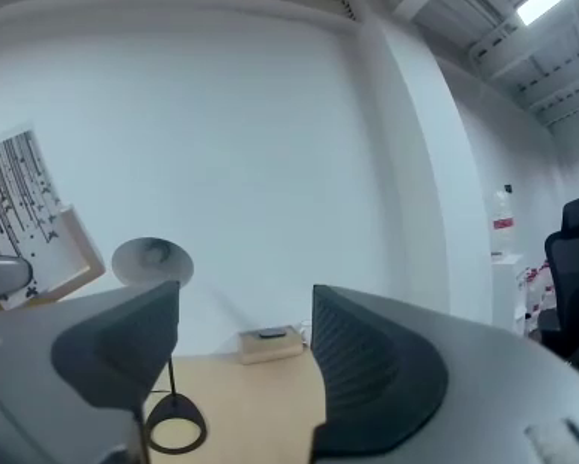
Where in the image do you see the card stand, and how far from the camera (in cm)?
(272, 348), 81.1 cm

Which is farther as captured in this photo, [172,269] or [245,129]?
[245,129]

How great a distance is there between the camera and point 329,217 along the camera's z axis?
105.5 centimetres

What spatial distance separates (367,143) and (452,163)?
489 mm

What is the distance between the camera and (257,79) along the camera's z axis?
3.115 ft

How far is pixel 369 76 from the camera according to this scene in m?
1.24

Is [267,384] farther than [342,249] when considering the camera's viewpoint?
No

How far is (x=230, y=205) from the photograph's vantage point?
0.88m

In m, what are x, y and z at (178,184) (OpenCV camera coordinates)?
(-0.433, -0.176, 0.800)

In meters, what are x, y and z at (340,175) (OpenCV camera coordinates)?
(0.259, -0.270, 1.097)

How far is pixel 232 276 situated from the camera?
0.88 m

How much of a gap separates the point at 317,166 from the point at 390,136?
0.55m

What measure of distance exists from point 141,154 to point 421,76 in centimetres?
161.0

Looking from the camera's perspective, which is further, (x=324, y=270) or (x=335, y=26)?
(x=335, y=26)

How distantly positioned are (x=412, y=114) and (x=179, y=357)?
1548 mm

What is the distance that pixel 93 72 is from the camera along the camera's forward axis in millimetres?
626

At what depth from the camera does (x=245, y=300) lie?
35.22 inches

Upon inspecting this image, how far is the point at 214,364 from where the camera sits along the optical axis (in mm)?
760
